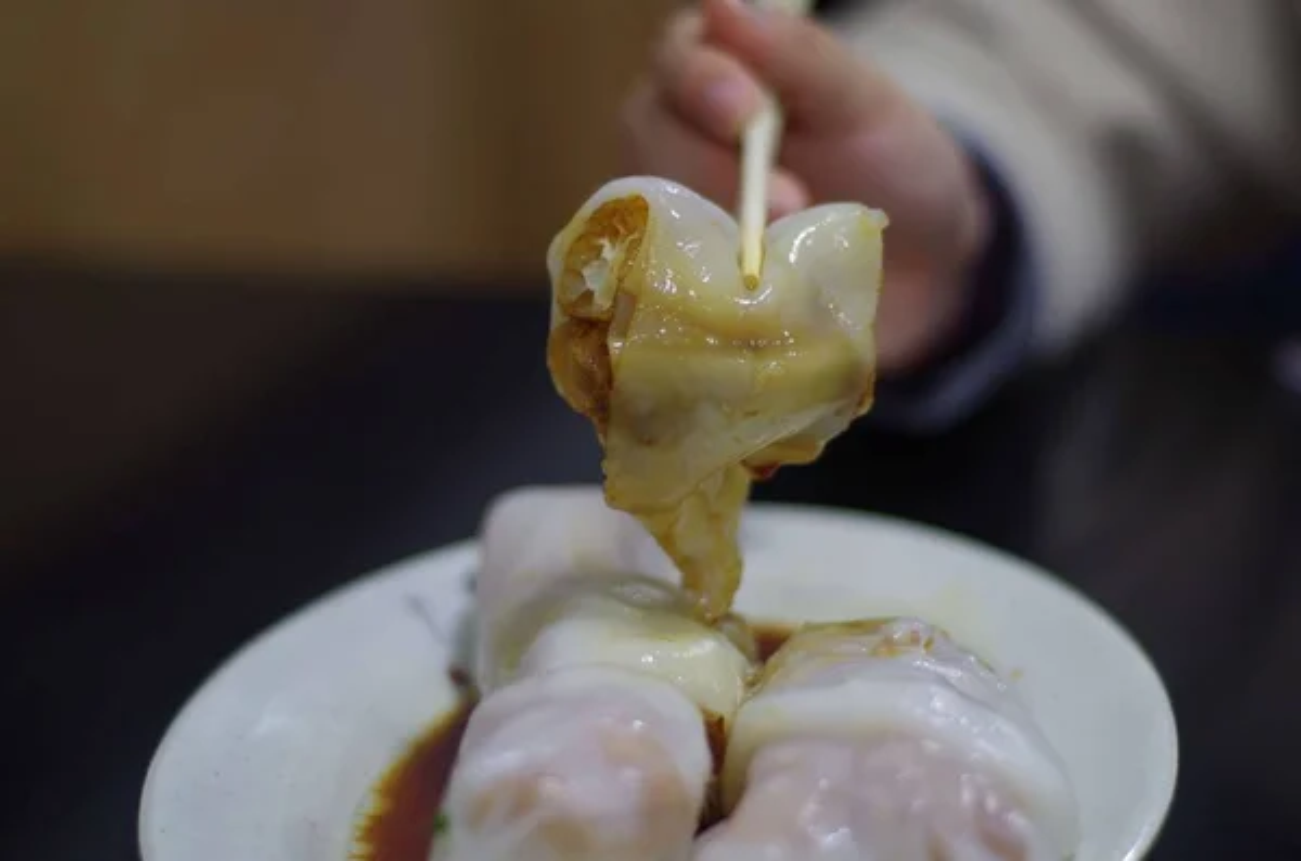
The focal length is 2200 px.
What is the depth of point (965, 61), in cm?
75.0
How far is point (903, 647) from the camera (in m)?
0.446
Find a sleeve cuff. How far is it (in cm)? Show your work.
Location: (979, 337)
Opposite edges: (924, 432), (1018, 211)
Size in pixels = sqrt((1018 - 924)^2 + (432 - 211)^2) = 240 px
Actual size ≈ 7.5 cm
Depth = focal length * actual size / size in pixels = 2200 * 7.5 / 240 = 68.8 cm
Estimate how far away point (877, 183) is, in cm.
62.7
